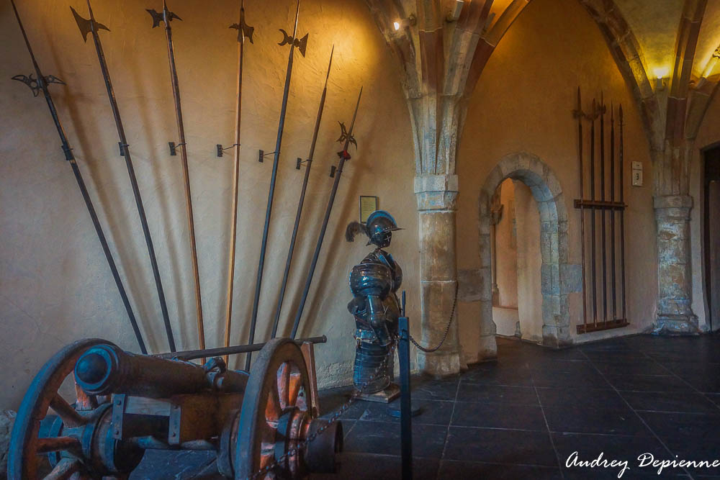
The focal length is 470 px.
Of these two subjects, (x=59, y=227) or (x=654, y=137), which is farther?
(x=654, y=137)

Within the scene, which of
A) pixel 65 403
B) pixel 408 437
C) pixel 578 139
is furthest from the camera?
pixel 578 139

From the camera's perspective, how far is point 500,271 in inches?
397

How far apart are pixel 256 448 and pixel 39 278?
2.38m

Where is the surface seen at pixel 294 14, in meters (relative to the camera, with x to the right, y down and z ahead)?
(-0.60, -2.08, 4.34)

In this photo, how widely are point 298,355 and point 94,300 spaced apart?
77.8 inches

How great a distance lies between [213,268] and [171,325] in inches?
21.4

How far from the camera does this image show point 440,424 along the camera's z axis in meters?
3.47

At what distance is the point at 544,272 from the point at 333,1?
4.16m

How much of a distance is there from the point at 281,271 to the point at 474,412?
6.46 feet

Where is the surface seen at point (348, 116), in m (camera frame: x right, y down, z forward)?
(-0.12, -1.22, 4.62)

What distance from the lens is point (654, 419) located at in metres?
3.51

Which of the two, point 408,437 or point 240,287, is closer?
point 408,437

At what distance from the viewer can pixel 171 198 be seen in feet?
11.8

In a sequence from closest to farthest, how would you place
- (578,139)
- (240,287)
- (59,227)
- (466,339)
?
(59,227) < (240,287) < (466,339) < (578,139)

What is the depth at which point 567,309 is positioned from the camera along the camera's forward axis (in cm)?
607

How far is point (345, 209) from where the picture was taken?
455 centimetres

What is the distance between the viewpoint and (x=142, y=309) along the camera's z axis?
346cm

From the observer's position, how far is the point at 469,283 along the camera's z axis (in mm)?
5273

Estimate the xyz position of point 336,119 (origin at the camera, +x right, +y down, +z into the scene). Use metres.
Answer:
(-0.23, -1.17, 4.54)

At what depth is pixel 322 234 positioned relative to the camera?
13.7 ft

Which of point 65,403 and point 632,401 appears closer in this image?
point 65,403

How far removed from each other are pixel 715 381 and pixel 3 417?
228 inches
